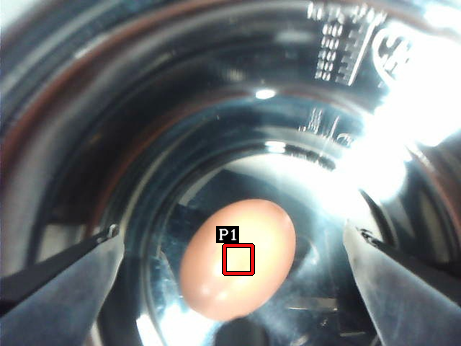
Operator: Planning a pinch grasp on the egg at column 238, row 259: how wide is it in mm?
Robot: ~43 millimetres
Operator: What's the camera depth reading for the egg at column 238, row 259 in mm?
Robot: ~126 millimetres
